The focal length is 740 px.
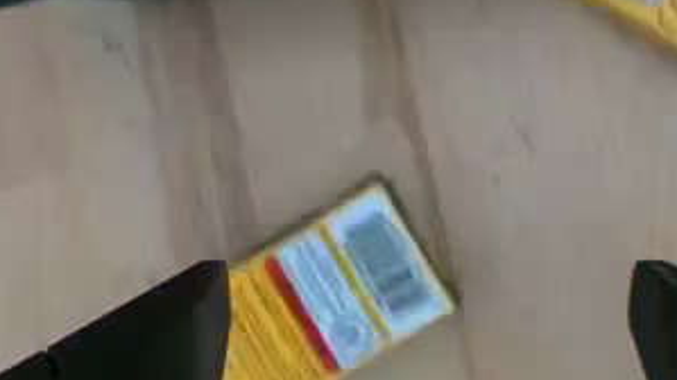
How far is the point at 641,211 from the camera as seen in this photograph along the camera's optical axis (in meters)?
0.19

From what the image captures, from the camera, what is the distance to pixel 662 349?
97 millimetres

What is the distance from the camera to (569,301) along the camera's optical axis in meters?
0.19

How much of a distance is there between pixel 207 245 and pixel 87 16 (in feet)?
0.23

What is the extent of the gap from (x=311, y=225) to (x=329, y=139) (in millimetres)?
24

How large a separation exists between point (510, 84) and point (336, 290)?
0.227 ft

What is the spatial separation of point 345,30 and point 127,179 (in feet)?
0.23

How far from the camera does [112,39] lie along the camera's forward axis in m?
0.20

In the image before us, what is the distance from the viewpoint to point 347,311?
0.602 ft

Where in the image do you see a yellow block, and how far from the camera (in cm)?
(309,308), 18.5 cm

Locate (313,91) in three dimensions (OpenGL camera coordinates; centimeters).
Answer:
(-0.6, 2.6, -19.4)

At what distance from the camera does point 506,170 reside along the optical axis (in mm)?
190

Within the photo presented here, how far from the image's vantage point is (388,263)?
0.18 metres

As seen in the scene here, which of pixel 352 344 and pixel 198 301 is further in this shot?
pixel 352 344

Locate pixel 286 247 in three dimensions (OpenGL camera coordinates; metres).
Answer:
(-0.013, -0.014, -0.185)

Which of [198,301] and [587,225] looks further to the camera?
[587,225]

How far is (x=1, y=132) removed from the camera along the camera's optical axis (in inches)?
7.95
